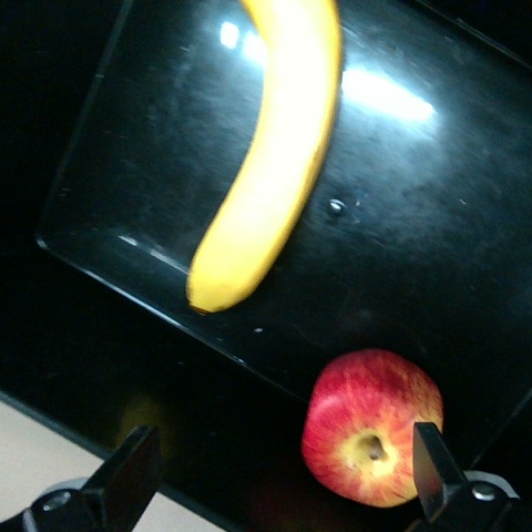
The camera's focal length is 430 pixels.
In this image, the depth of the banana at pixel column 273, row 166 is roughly 7.8 in.
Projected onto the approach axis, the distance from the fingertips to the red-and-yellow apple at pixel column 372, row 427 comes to 1.1 in.
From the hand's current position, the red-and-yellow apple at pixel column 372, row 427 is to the right.
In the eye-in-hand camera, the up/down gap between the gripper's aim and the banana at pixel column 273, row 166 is 4.2 in up.
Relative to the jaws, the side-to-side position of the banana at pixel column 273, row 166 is 0.4 in left.
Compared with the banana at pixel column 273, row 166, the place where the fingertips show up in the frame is lower.
